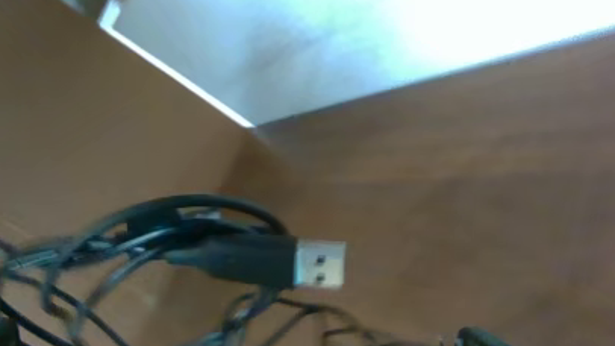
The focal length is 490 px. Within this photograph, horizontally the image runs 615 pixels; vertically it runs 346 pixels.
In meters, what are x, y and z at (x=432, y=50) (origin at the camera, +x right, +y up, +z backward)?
(0.145, 0.144, -0.604)

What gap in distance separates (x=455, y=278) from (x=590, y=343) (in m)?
0.121

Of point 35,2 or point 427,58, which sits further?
point 35,2

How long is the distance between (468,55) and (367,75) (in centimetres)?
15.8

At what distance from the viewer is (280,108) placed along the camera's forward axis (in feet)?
3.019

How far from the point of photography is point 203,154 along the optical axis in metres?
1.010

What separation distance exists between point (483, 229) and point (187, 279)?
59.2cm

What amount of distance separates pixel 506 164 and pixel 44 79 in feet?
2.585

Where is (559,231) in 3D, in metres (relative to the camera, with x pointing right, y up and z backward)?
(0.186, -0.043, -0.394)

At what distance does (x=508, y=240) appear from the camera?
1.391 feet

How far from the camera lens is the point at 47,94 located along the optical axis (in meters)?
0.858

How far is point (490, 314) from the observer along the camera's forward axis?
399 mm

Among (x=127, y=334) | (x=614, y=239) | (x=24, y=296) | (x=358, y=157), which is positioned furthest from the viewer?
(x=127, y=334)

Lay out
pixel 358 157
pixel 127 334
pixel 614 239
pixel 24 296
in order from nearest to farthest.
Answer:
pixel 614 239
pixel 358 157
pixel 24 296
pixel 127 334

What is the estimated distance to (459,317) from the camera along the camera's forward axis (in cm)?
41.8

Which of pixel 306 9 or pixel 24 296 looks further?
pixel 24 296

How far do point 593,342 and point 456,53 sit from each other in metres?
0.351

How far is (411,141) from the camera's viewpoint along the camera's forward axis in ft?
1.966

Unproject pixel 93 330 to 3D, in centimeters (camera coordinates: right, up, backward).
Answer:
(-40.4, -29.7, -88.4)

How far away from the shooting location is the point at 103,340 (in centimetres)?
89.1

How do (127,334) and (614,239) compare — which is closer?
(614,239)

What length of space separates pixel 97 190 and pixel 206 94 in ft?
0.965

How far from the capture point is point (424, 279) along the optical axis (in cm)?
46.7
